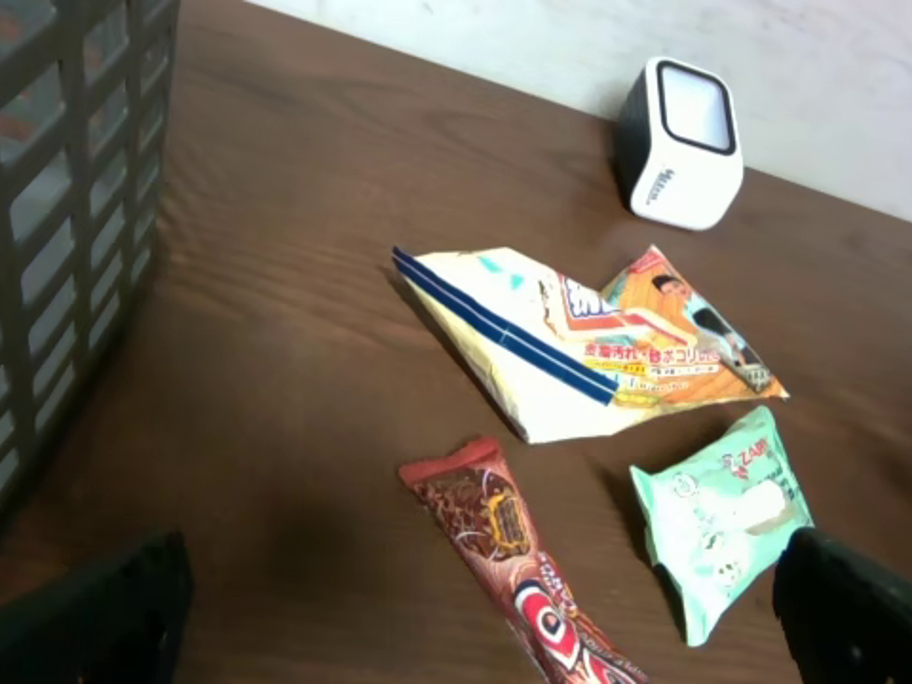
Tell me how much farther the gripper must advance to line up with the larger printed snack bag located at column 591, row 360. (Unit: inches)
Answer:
Still 7.8 inches.
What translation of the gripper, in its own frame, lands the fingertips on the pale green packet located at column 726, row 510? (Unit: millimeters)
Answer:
Shift 121 millimeters to the right, 131 millimeters down and 162 millimeters forward.
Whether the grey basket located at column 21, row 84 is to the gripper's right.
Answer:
no
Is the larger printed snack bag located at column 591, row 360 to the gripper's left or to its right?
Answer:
I'd say right.
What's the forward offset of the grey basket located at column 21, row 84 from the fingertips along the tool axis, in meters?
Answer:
It's 0.060 meters.
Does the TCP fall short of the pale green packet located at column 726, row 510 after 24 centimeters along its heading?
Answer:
no
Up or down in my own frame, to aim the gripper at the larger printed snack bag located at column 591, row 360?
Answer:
The gripper should go down.
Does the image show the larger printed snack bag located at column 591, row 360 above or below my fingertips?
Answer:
The larger printed snack bag located at column 591, row 360 appears above the fingertips in the image.
